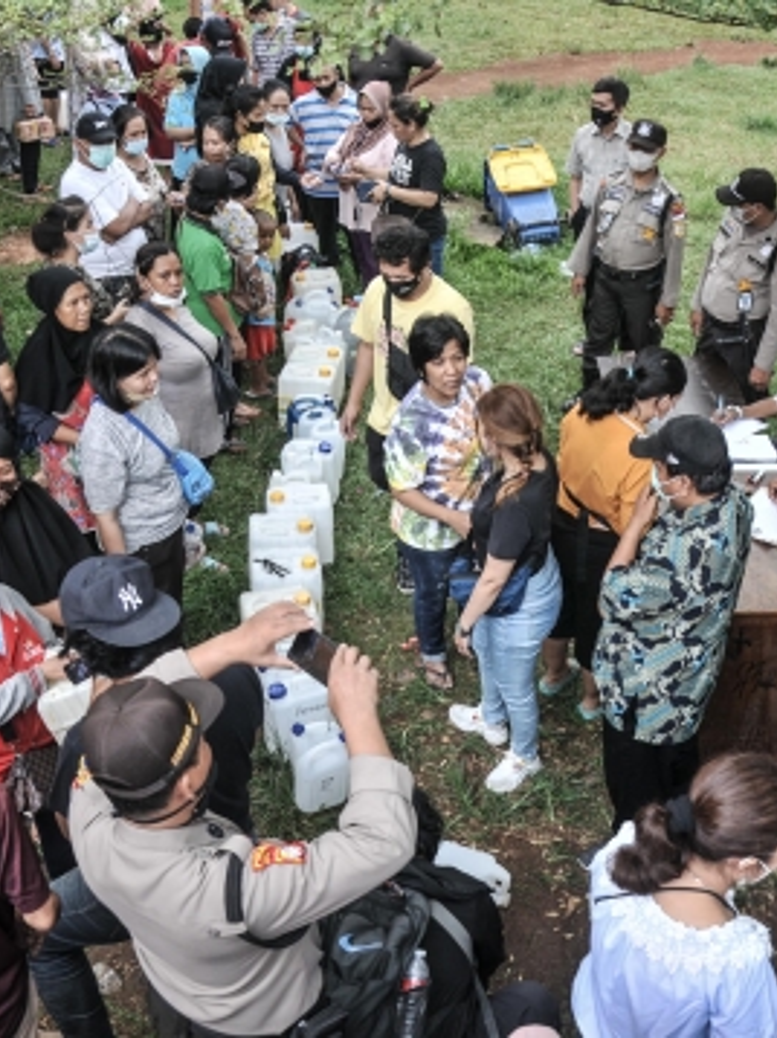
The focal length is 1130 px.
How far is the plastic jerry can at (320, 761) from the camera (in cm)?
475.0
